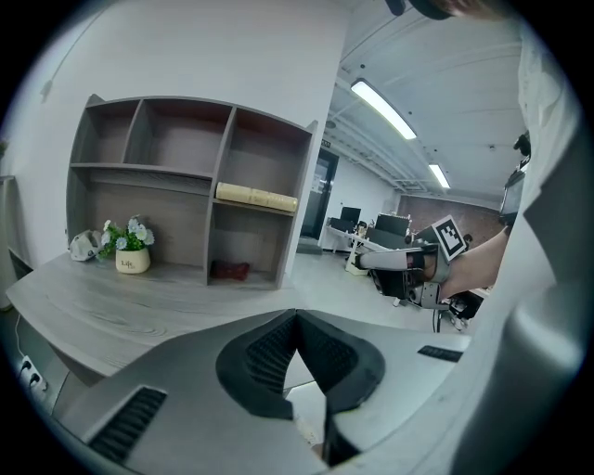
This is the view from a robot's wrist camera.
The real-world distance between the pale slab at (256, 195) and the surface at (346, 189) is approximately 13.3 feet.
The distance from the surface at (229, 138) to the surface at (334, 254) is 13.3 feet.
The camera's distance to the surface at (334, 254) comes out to 13.5 feet.
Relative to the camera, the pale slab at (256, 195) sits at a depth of 1.2 feet.
